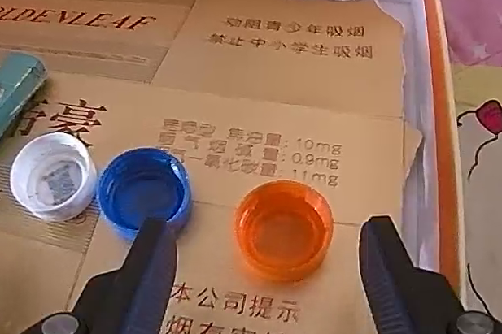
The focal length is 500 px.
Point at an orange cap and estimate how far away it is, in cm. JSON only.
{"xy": [283, 230], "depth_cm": 15.7}
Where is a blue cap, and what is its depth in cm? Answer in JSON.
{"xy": [144, 189], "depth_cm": 16.2}
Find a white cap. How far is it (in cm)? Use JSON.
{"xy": [53, 177], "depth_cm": 16.4}
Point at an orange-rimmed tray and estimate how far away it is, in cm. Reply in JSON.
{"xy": [436, 54], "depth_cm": 18.4}
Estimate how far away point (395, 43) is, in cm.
21.9
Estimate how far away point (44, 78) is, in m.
0.196
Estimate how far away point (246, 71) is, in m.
0.208
